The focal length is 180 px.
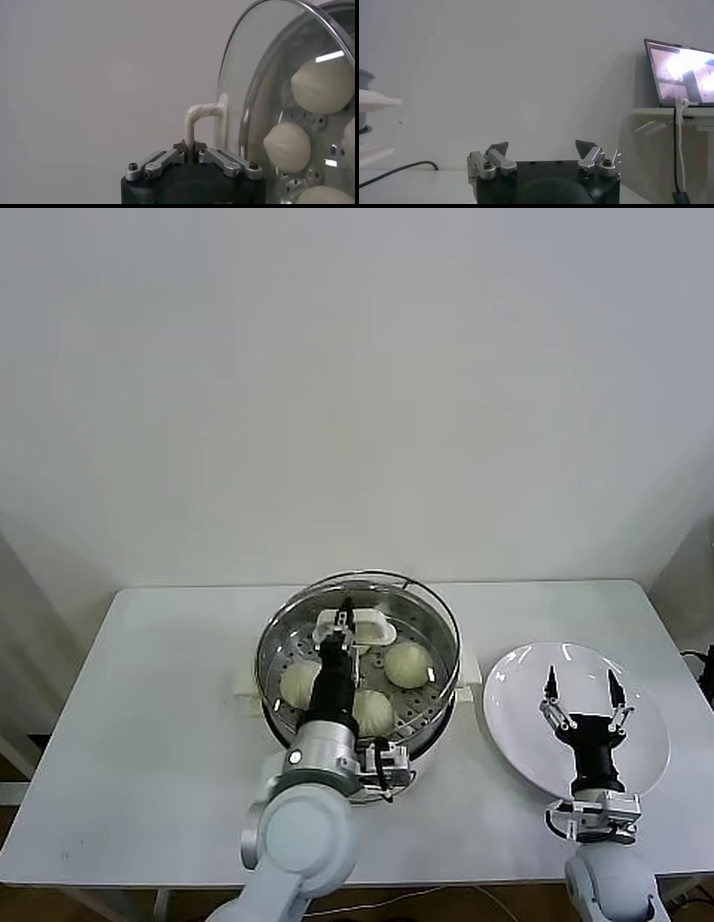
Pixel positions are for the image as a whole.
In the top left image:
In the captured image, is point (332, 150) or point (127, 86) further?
point (127, 86)

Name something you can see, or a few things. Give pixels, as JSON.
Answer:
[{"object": "flat round glass lid", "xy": [261, 67]}]

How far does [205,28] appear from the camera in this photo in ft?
1.762

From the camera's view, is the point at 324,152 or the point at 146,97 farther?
the point at 146,97

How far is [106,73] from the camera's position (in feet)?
1.697

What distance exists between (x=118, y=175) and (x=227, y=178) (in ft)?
1.455

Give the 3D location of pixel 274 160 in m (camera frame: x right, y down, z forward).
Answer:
(0.148, 0.090, 0.280)

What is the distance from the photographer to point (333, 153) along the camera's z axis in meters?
0.228

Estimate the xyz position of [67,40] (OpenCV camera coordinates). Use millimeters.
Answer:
(-318, -179, 521)

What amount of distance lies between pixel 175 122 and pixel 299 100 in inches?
13.02

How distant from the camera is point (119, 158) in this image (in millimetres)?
515

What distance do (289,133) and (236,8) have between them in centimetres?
42.8

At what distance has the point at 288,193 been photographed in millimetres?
285

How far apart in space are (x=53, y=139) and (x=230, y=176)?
0.531 metres

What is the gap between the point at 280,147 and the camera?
0.880 feet

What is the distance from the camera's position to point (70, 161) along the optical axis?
507 millimetres

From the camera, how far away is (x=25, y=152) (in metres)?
0.506
